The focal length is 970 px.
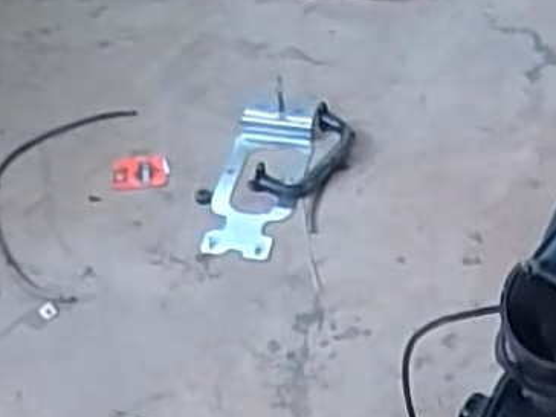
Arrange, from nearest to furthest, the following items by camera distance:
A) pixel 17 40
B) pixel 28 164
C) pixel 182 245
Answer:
pixel 182 245, pixel 28 164, pixel 17 40

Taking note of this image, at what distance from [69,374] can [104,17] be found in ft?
1.997

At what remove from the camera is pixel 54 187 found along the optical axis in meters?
1.205

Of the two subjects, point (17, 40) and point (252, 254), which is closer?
point (252, 254)

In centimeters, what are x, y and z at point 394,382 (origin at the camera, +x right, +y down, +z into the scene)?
(11.8, 17.5, 97.1)

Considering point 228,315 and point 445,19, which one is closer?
point 228,315

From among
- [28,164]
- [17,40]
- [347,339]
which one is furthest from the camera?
[17,40]

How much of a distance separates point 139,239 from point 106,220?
0.185 ft

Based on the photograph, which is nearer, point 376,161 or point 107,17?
point 376,161

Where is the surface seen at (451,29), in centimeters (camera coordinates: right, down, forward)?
(24.9, -25.7, 138.8)

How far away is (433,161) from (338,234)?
7.47 inches

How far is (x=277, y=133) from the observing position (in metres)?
1.222

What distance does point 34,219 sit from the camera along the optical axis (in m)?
1.176

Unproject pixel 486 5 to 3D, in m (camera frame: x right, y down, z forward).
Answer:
(0.310, -0.302, 1.434)

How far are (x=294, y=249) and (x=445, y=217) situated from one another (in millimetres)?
186

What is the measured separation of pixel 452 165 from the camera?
1.215 m

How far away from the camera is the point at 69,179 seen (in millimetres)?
1209

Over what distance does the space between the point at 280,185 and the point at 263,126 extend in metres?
0.101

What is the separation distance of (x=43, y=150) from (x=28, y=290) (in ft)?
0.732

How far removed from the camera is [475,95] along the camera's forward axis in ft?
4.276

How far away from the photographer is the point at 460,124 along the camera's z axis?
128.2 cm

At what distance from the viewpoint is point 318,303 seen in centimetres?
105.2

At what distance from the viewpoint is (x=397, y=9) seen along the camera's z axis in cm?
141.4
